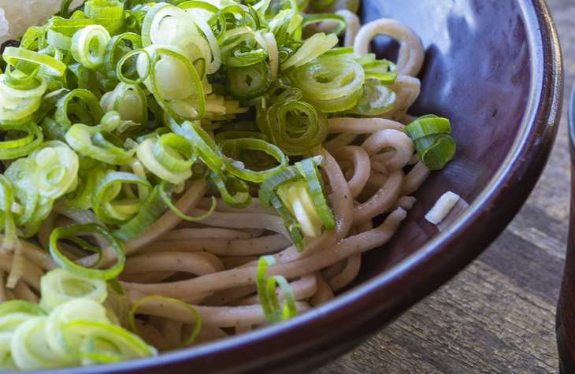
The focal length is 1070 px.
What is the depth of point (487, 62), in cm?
32.1
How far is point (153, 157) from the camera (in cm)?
27.8
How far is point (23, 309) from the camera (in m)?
0.259
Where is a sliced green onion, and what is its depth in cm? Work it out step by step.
Position in the image: (103, 342)
Edge pixels: (62, 334), (156, 353)
Size in the image = √((156 − 62)² + (353 − 334)²) = 96 px
True size ≈ 2.2 cm
Distance = focal length × true size / size in the image = 1070 × 2.2 / 96 = 24.5 cm
